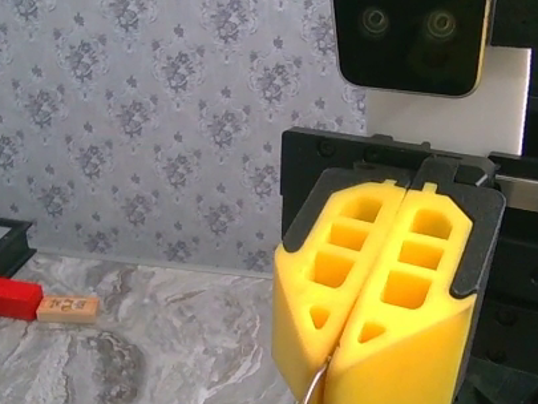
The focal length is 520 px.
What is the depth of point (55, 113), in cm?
65.8
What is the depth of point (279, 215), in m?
0.725
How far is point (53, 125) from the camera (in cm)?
66.6
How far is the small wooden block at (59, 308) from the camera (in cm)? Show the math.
True size ≈ 6.2 cm
Edges: (37, 308), (97, 308)
Size in the image = 97 - 37 = 60 px
Distance from the camera = focal length × true size / size in the image = 520 × 6.2 / 60 = 53.7 cm
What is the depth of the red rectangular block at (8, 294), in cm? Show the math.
True size ≈ 3.8 cm
Edges: (5, 316), (11, 280)
Size in the image = √((11 - 5)² + (316 - 280)²) = 36 px
Distance from the camera = focal length × true size / size in the image = 520 × 3.8 / 36 = 54.9 cm
